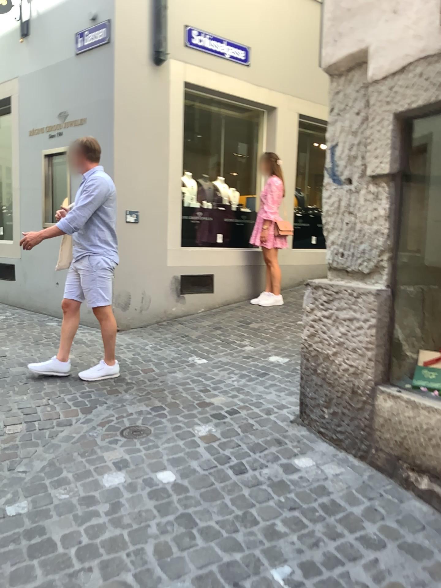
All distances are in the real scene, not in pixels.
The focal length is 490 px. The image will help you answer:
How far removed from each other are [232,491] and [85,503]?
2.08 feet

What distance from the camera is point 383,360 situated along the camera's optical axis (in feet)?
7.75

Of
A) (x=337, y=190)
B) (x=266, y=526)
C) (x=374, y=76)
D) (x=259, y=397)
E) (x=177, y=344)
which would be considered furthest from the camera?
(x=177, y=344)

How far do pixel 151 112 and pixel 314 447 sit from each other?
379 cm

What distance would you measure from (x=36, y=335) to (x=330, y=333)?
320cm

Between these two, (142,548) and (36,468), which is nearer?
(142,548)

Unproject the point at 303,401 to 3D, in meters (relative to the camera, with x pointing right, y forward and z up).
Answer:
(0.47, 2.82, -0.63)

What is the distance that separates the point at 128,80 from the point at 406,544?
445 centimetres

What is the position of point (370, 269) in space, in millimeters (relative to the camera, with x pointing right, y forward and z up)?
(731, 2406, 116)

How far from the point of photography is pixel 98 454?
8.18 ft

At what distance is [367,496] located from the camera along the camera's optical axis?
85.1 inches

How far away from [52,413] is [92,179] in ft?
5.09

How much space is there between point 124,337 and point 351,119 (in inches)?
120

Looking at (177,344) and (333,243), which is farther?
(177,344)

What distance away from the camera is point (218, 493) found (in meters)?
2.16

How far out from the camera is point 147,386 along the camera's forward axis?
3.47 metres

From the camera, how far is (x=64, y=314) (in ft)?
11.7

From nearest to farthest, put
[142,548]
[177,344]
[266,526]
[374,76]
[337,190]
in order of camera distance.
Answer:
[142,548], [266,526], [374,76], [337,190], [177,344]

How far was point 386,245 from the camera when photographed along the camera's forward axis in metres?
2.33

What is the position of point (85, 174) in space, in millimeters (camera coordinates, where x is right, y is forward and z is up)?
(-929, 3324, 801)

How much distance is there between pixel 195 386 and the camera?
3.44 m

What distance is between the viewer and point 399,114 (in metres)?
2.20

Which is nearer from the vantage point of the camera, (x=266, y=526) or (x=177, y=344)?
(x=266, y=526)
